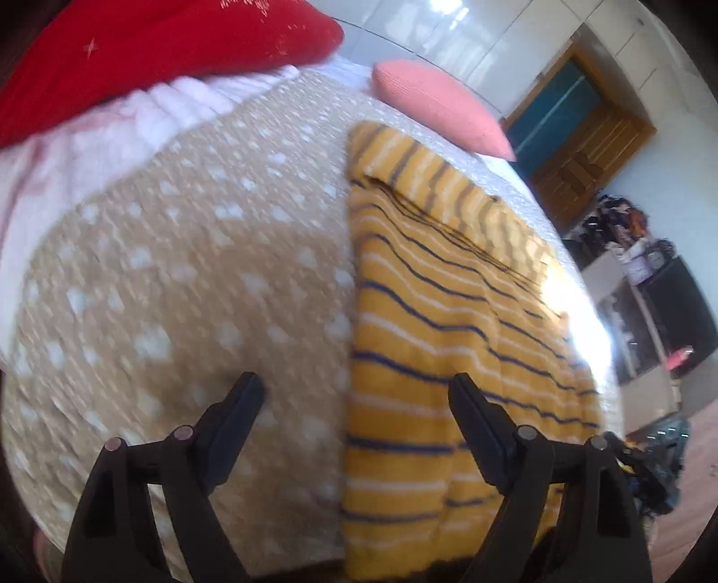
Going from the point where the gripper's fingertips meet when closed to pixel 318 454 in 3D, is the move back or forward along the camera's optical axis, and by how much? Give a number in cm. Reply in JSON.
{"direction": "back", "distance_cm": 1.9}

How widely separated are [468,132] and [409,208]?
0.492 metres

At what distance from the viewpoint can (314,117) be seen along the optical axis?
311mm

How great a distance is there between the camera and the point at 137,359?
0.294 feet

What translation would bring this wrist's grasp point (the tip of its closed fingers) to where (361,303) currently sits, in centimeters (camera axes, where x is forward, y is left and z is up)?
(3.1, -0.3, 3.3)

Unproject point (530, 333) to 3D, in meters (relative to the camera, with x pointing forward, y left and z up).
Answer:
(0.251, -0.186, -0.035)

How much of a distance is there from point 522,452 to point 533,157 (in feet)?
12.039

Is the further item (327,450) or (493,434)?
(327,450)

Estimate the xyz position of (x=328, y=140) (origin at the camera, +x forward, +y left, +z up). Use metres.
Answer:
(0.287, 0.033, 0.190)

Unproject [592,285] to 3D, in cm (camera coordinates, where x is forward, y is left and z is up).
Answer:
(138.2, -163.3, 10.6)

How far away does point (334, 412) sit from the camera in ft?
0.403

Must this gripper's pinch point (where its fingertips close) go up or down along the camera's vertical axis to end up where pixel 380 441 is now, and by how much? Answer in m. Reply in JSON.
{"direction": "down", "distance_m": 0.034}

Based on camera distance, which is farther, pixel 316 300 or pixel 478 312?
pixel 478 312

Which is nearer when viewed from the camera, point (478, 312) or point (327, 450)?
point (327, 450)

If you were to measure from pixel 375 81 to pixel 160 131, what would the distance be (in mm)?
507

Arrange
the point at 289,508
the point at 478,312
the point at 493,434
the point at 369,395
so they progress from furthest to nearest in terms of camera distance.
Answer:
the point at 478,312, the point at 369,395, the point at 289,508, the point at 493,434

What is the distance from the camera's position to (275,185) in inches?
7.69

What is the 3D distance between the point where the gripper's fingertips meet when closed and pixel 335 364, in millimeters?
12

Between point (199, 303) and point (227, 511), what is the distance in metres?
0.096

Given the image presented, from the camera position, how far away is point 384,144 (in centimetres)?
24.3

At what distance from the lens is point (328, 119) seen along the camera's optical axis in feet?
1.068

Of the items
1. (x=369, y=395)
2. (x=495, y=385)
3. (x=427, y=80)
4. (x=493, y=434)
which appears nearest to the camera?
(x=493, y=434)

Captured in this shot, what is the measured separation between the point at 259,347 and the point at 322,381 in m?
0.034

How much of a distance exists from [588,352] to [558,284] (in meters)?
0.135

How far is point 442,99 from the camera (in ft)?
1.605

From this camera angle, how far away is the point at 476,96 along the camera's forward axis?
1.549 meters

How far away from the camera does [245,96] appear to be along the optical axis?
27.4 cm
